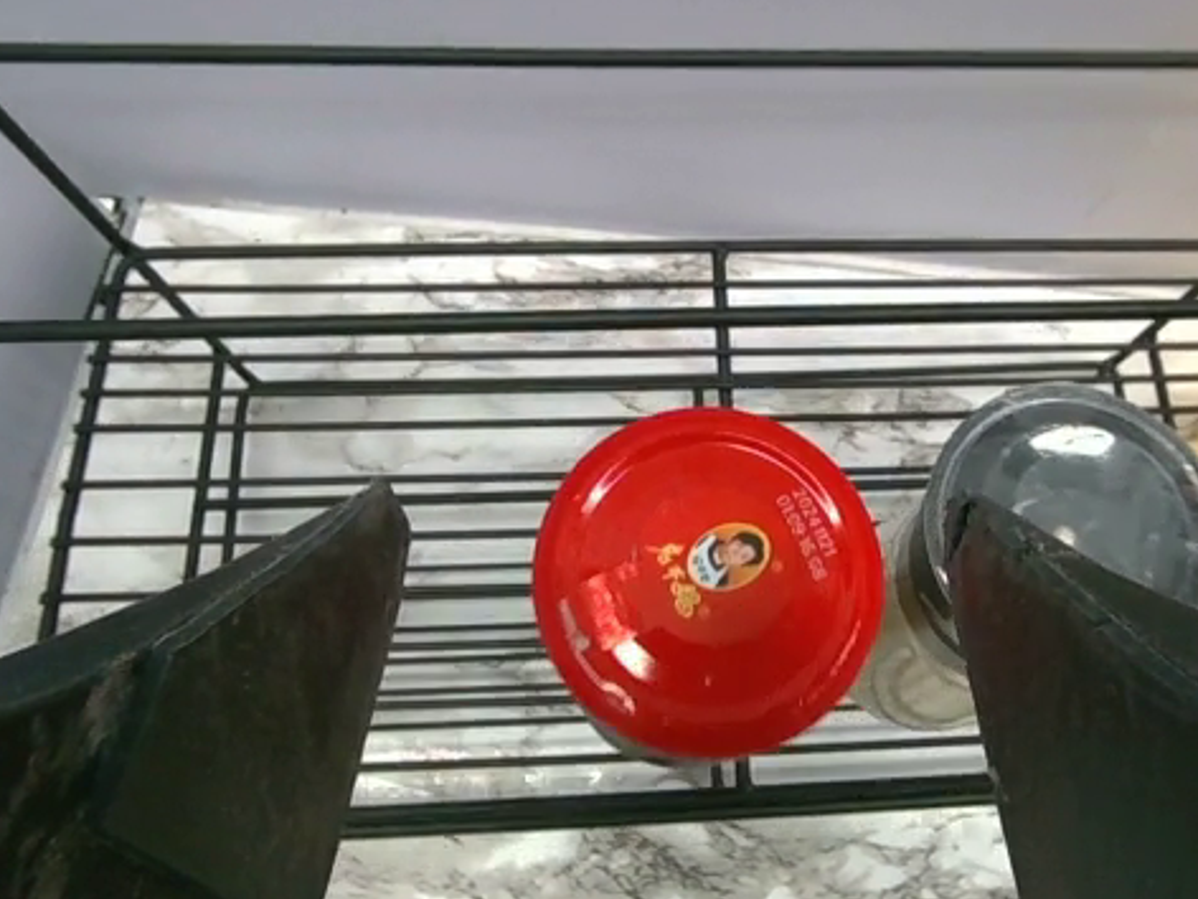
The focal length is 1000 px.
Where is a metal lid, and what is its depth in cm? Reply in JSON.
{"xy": [1072, 458], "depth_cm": 20.2}
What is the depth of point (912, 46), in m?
0.382
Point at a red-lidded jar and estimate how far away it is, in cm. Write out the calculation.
Location: (706, 552)
Endpoints: (534, 584), (882, 584)
Size in pixels = 882 - 534 = 348 px
Actual size ≈ 6.5 cm
Depth = focal length · actual size / size in pixels = 1000 · 6.5 / 348 = 18.7 cm
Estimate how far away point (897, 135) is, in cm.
44.0
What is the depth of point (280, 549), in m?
0.119
